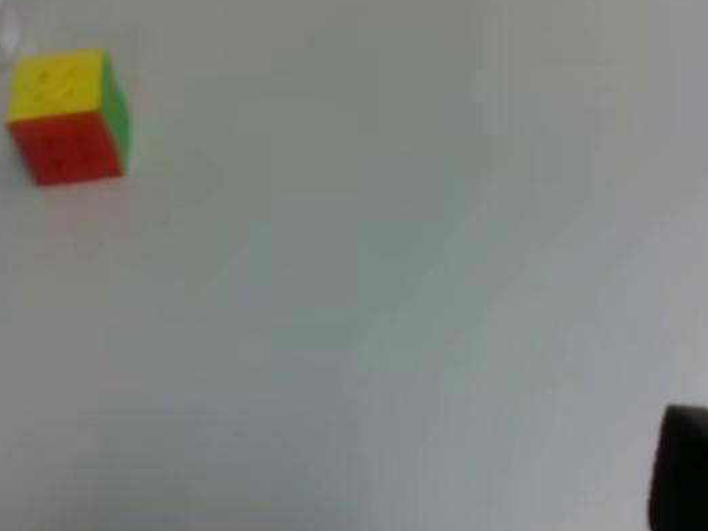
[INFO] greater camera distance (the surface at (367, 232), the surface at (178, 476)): the surface at (367, 232)
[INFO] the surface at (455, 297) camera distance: 45.9 centimetres
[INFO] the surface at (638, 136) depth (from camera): 52.0 centimetres
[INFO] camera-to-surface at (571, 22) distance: 58.4 centimetres
